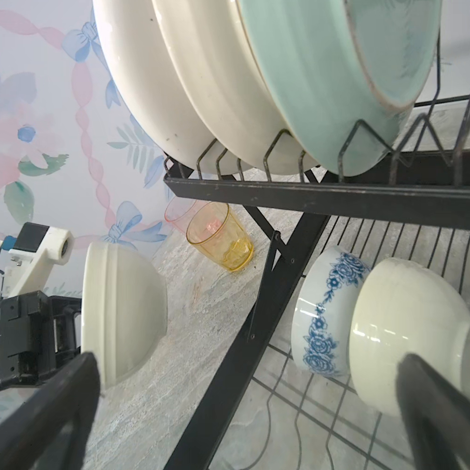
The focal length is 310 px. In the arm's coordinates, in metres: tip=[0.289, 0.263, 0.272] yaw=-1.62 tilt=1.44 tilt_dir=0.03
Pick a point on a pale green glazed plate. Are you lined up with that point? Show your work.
Pale green glazed plate: pixel (382, 9)
Spot straight below the gripper: below the picture
Offset right in the picture ~ 0.098 m
Offset up in the picture ~ 0.128 m
Picture right, in the arm's axes = (cos(yaw), sin(yaw)) = (cos(-1.62), sin(-1.62)) = (-0.049, -0.999)
Picture up, in the arm's axes = (-sin(yaw), cos(yaw)) = (0.999, -0.049)
Move = offset right * picture right + offset up * picture up = 0.098 * (-0.049, -0.999) + 0.128 * (0.999, -0.049) = (0.123, -0.104) m
Goal = tip + move = (0.289, 0.263) + (0.123, -0.104) = (0.412, 0.159) m
Length of the move = sqrt(0.123**2 + (-0.104)**2) = 0.161 m
Lined up (within 0.02 m)? 0.161 >= 0.02, so no
